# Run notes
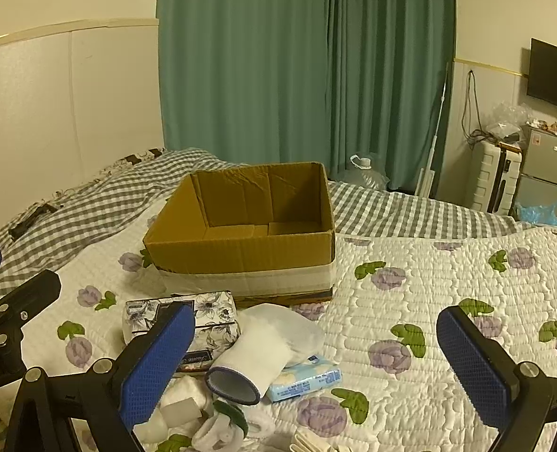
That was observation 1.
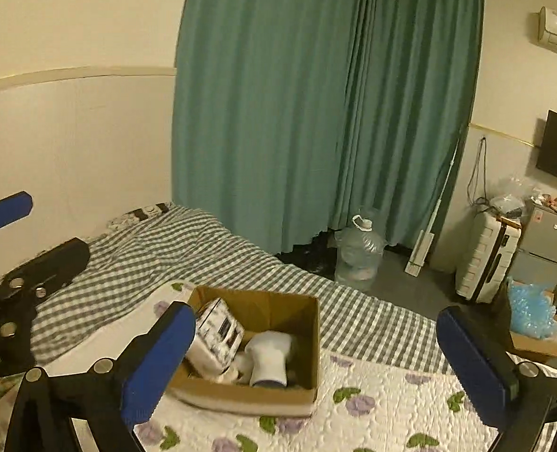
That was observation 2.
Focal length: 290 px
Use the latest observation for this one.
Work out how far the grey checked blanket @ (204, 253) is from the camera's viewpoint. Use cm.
75.1 cm
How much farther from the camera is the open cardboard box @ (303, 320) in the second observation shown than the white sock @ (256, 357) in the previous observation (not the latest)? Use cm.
27.7 cm
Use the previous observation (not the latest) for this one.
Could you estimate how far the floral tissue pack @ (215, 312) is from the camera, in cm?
24.9 cm
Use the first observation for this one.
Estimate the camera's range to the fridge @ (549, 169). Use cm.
112.6 cm
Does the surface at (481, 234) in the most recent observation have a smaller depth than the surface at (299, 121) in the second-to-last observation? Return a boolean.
true
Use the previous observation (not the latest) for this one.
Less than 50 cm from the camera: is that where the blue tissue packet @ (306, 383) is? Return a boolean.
true
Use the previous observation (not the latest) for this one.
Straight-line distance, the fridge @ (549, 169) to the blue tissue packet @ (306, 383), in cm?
184.6 cm
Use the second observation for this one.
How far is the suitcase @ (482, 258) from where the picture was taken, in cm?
144.2 cm
